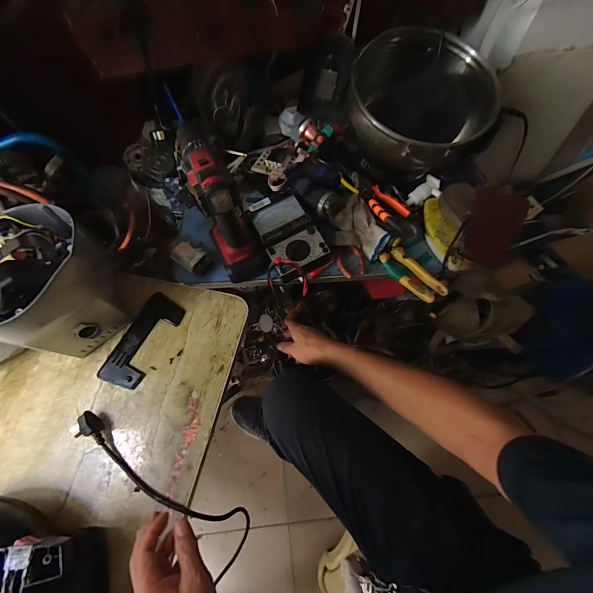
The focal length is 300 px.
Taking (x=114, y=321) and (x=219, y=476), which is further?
(x=219, y=476)

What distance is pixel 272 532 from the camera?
2.660 ft

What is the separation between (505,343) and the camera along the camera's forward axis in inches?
29.78

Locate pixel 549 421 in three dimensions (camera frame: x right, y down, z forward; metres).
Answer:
(0.748, 0.368, 0.884)

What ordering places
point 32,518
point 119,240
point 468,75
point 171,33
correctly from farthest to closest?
point 119,240
point 171,33
point 468,75
point 32,518

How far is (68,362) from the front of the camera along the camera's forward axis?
0.545 meters

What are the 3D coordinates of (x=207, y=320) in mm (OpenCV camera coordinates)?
(-165, 44, 555)

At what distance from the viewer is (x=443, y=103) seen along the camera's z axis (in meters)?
0.560

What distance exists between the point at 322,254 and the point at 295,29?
454 mm

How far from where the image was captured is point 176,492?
44.9 cm

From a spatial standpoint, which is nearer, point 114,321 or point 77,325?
point 77,325

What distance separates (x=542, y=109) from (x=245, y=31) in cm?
71.7

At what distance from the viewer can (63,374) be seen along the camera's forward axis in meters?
0.538

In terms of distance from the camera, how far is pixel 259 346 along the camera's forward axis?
2.972ft

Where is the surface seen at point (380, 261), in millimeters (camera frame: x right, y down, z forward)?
(167, -69, 592)

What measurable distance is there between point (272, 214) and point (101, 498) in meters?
0.559

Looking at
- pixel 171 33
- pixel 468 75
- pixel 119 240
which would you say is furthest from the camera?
pixel 119 240

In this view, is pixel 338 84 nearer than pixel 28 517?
No

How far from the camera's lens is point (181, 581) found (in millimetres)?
322

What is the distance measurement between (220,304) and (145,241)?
16.96 inches

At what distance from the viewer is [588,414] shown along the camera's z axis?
35.31 inches

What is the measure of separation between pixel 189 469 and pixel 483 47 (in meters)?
1.072

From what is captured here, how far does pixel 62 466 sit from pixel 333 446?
43.2 cm
